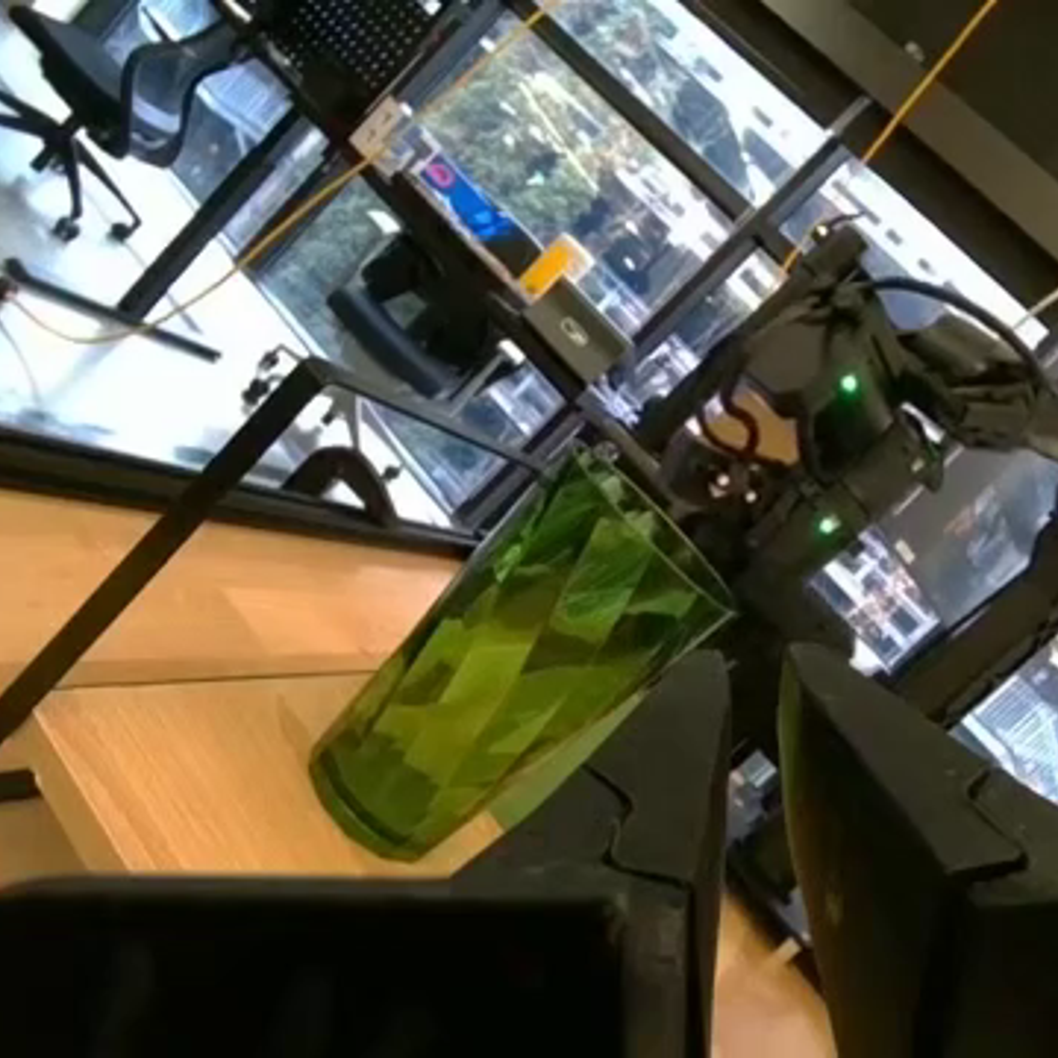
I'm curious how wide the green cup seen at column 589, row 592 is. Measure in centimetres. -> 7.0 cm
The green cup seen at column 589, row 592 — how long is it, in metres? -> 0.170 m
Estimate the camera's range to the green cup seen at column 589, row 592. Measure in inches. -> 13.2 in
